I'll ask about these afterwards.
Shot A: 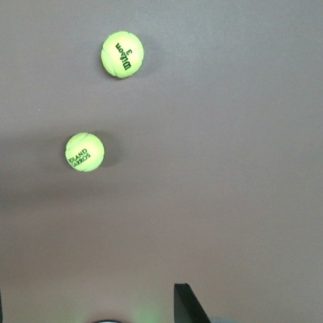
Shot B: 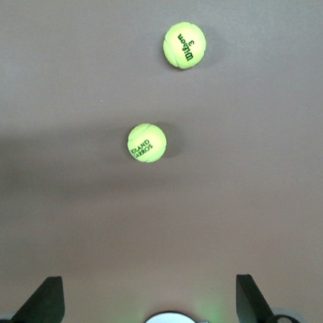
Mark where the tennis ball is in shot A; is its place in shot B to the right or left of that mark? Right.
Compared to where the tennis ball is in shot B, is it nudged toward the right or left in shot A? Left.
